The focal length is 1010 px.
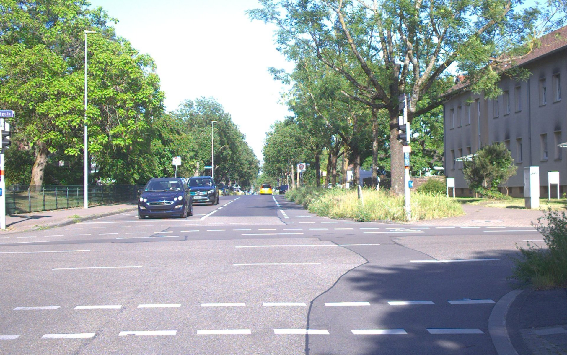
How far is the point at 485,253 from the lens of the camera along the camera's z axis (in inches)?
719

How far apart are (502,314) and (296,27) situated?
2715cm

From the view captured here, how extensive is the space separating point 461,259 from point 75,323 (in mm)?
8720

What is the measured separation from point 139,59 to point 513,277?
38220 mm

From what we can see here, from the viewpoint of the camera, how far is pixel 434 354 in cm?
843

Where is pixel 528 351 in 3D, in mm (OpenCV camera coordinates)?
(2090, 1486, 8561)

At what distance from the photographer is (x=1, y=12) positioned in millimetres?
52355

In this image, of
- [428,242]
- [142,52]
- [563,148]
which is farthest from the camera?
[142,52]

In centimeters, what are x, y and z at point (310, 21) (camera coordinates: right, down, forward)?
(103, -535, 3574)

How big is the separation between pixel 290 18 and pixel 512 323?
28103mm

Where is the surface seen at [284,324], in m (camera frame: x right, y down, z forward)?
(0.03, 1.47, 10.00)

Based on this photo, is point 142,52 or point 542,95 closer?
point 542,95

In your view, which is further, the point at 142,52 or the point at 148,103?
the point at 142,52

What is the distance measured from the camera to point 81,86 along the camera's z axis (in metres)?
49.4

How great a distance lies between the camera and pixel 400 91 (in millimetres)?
36911

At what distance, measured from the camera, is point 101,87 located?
50.0 metres

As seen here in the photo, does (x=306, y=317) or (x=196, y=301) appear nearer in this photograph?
(x=306, y=317)

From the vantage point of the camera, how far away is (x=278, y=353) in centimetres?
844

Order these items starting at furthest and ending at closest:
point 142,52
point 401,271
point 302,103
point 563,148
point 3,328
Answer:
point 302,103 > point 142,52 > point 563,148 > point 401,271 > point 3,328

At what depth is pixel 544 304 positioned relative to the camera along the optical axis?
11038 millimetres

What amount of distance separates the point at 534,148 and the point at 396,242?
3417 cm

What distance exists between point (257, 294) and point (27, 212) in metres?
26.5

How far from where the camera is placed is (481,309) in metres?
10.9
